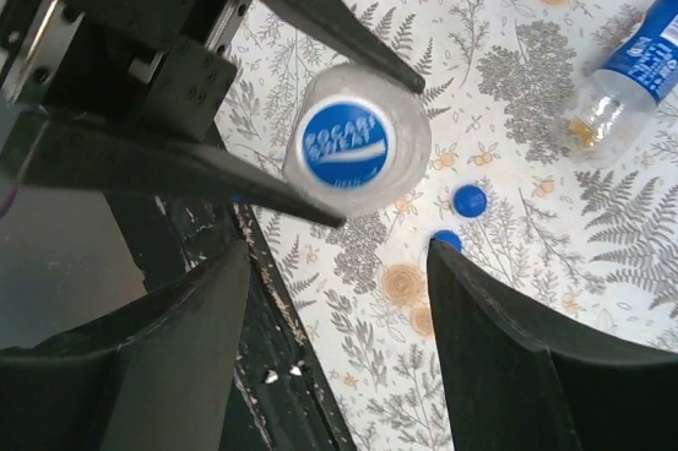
Prompt: Does the blue cap at (468, 197) lie more than 0.1 meters away from the gripper's fingertips in a direct line? (Y/N)
Response: Y.

Prompt: In this photo, is the bottle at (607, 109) on the left or the right side of the gripper?
Response: Right.

Prompt: If the camera-carrying gripper advances 0.12 meters, do the fingertips travel past the point even with the bottle? (Y/N)
Response: N.

